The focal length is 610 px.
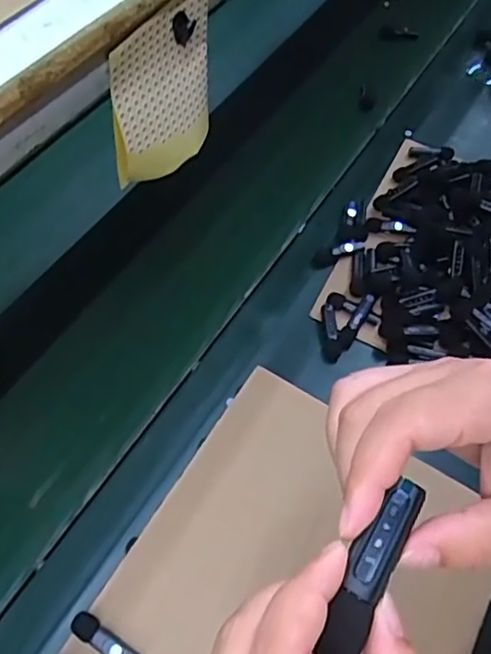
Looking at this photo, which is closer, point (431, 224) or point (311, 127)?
point (431, 224)

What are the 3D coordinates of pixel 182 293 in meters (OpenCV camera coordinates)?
(-0.111, -0.061, 1.086)

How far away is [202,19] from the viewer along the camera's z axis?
38.7 cm

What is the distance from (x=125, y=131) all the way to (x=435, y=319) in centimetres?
45.8

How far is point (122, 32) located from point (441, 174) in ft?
1.930

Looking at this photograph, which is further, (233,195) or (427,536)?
(233,195)

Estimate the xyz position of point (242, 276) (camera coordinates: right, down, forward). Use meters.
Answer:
(-0.005, -0.093, 1.110)

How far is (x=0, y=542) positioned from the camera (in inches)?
27.26

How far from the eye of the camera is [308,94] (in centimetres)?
97.7

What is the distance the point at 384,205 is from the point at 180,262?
1.381 ft

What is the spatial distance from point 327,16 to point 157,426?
0.721 meters

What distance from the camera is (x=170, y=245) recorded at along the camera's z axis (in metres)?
1.087

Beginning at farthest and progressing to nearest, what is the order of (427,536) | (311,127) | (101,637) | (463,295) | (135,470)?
(311,127) > (463,295) > (135,470) > (101,637) > (427,536)

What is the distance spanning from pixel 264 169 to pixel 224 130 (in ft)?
0.319

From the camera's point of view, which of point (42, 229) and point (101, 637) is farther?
point (42, 229)

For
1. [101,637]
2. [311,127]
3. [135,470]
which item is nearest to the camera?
[101,637]

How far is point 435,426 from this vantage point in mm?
216

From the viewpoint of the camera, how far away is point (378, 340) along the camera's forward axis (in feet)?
2.368

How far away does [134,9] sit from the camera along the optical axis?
12.68 inches

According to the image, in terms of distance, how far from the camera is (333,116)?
98.7cm

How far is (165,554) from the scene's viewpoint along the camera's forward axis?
57.2 centimetres

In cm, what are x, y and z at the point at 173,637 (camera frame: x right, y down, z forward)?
(-6.0, 26.0, 54.7)

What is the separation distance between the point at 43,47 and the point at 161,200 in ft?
2.556
